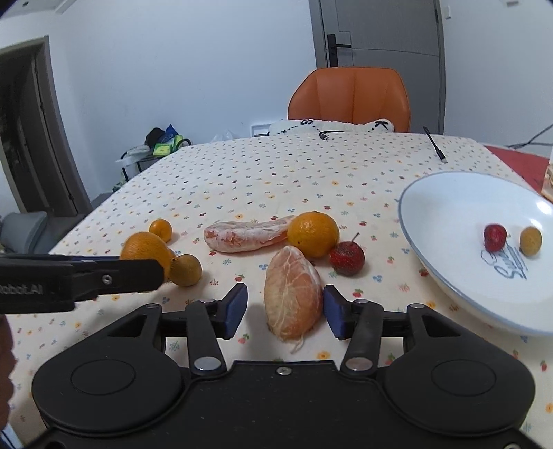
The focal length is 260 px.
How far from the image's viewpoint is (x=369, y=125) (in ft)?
2.640

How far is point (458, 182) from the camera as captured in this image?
22.2cm

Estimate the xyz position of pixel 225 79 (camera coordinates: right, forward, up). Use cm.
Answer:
(-41.6, 157.4, 104.7)

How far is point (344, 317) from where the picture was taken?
0.307 feet

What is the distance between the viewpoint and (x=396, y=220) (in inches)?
9.31

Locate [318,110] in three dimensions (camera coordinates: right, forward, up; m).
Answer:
(0.137, 0.944, 0.465)

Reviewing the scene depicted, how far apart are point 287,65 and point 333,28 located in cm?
40.7

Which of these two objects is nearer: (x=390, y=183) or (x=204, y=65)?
(x=390, y=183)

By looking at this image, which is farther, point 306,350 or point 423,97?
point 423,97

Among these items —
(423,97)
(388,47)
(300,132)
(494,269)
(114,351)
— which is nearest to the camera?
(114,351)

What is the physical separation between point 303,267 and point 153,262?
0.272 ft

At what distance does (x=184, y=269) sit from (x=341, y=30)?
5.715 ft

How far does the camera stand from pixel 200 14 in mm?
1285

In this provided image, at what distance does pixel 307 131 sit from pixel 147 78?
63.48 inches

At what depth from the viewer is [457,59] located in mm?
1040

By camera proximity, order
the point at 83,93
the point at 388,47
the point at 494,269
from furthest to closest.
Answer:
the point at 83,93, the point at 388,47, the point at 494,269

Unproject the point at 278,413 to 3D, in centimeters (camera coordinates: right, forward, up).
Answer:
(-0.1, 4.2, -3.7)

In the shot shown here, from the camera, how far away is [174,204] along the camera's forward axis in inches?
12.78

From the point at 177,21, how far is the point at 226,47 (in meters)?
0.480

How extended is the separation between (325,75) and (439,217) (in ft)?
3.027

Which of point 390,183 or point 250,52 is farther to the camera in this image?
point 250,52

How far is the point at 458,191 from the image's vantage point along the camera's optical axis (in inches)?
8.66

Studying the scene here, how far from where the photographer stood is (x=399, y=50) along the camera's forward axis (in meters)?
1.266
